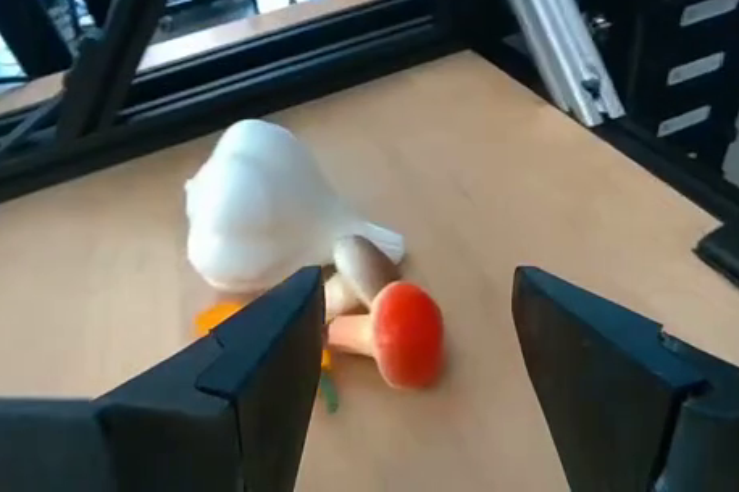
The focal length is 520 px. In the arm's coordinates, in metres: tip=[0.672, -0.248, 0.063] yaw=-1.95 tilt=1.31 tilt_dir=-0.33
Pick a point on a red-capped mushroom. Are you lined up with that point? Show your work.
Red-capped mushroom: at (397, 334)
Where the gripper would land if it went straight down: (451, 432)
Offset right in the image ≈ -0.010 m
Offset up in the image ≈ 0.017 m
Image right, in the arm's axes = (cos(yaw), sin(yaw)) = (cos(-1.95), sin(-1.95)) = (-0.370, -0.929)
Image up, in the arm's axes = (-sin(yaw), cos(yaw)) = (0.929, -0.370)
Move = offset right × image right + offset up × image up = -0.010 × (-0.370, -0.929) + 0.017 × (0.929, -0.370) = (0.019, 0.003) m
Goal = tip + move = (0.672, -0.248) + (0.019, 0.003) = (0.691, -0.245) m
Length of the move = √(0.019² + 0.003²) = 0.019 m
Lined up (within 0.02 m)? 0.019 < 0.02, so yes
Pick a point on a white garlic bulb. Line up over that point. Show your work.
White garlic bulb: at (260, 210)
Where the gripper would land if it went straight down: (451, 432)
Offset right in the image ≈ -0.050 m
Offset up in the image ≈ 0.057 m
Image right, in the arm's axes = (cos(yaw), sin(yaw)) = (cos(-1.95), sin(-1.95)) = (-0.370, -0.929)
Image up, in the arm's axes = (-sin(yaw), cos(yaw)) = (0.929, -0.370)
Move = offset right × image right + offset up × image up = -0.050 × (-0.370, -0.929) + 0.057 × (0.929, -0.370) = (0.071, 0.025) m
Goal = tip + move = (0.672, -0.248) + (0.071, 0.025) = (0.743, -0.223) m
Length of the move = √(0.071² + 0.025²) = 0.075 m
Lined up before moving (within 0.02 m)? 0.075 ≥ 0.02, so no
